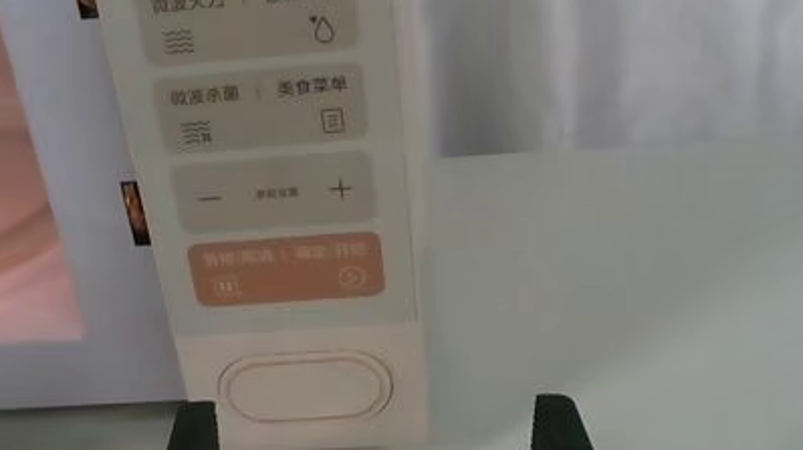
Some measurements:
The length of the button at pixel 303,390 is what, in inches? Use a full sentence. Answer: The estimated length of the button at pixel 303,390 is 2.3 in.
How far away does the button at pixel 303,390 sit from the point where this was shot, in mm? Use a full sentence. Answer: The button at pixel 303,390 lies at roughly 265 mm from the camera.
